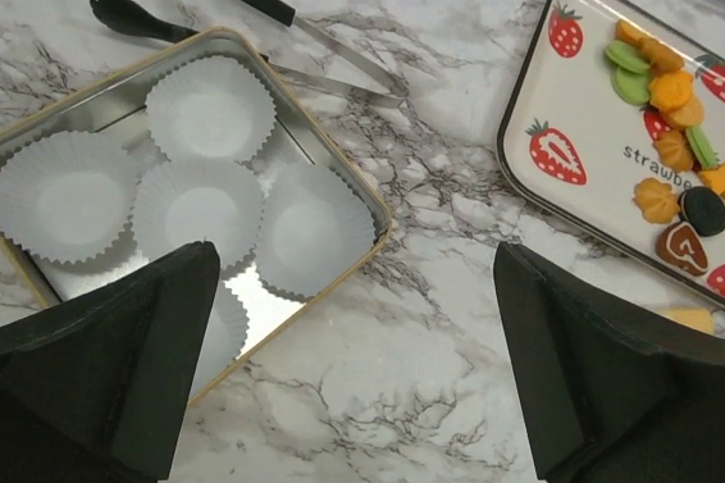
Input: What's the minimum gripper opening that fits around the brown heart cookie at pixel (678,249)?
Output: 4.9 centimeters
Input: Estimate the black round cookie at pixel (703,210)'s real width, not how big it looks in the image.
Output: 4.8 centimeters
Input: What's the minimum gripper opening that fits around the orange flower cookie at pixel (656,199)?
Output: 3.1 centimeters
